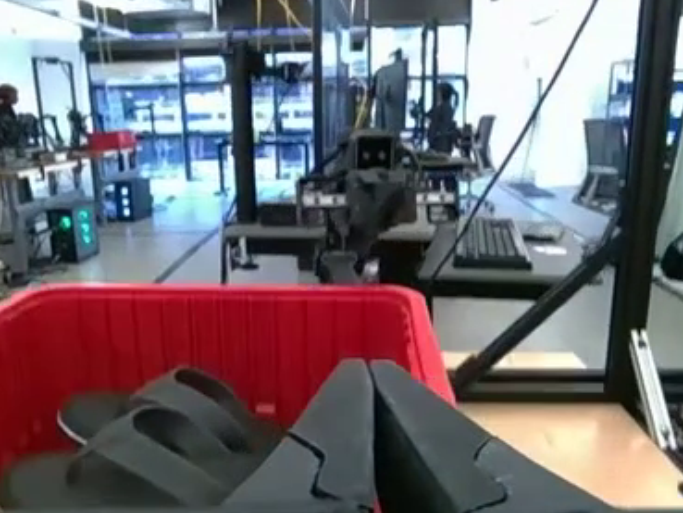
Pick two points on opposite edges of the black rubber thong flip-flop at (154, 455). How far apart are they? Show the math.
Real size ~ 18.7 cm
Opposite edges: (23, 460), (238, 453)
Apparent size = sqrt((238 - 23)**2 + (460 - 453)**2) = 215 px
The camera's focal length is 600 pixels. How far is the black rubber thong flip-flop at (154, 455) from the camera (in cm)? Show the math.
Distance from the camera = focal length * real size / apparent size = 600 * 18.7 / 215 = 52.2 cm
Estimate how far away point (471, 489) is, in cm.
6.1
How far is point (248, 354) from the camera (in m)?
0.678
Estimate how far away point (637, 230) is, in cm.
74.5
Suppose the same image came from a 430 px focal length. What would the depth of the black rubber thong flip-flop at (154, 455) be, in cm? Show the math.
Distance from the camera = focal length * real size / apparent size = 430 * 18.7 / 215 = 37.4 cm
